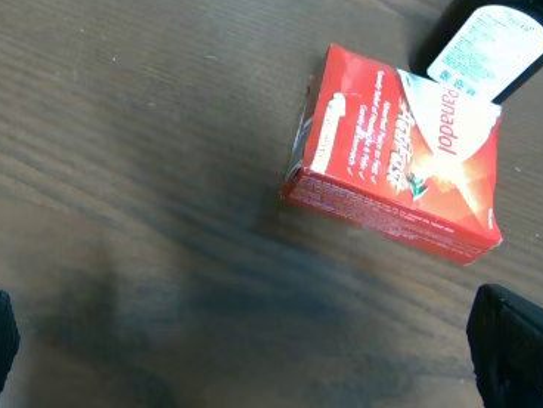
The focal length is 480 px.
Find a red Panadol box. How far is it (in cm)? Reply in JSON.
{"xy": [393, 169], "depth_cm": 19.4}
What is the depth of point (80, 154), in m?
0.21
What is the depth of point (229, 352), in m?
0.18
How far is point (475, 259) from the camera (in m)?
0.22
